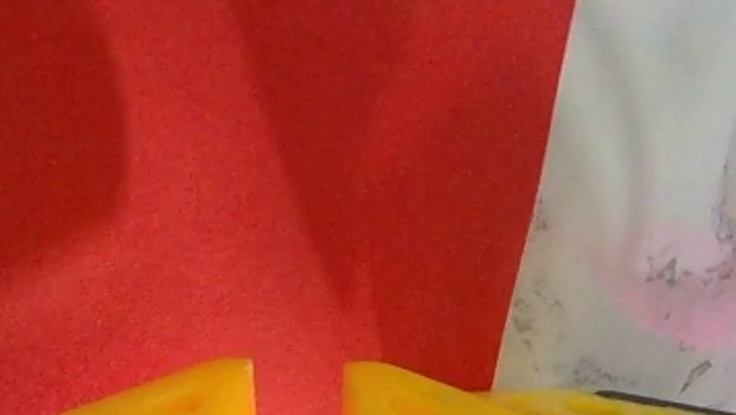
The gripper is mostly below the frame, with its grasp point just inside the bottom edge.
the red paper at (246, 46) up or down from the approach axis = up
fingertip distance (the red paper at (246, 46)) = 4.2 centimeters
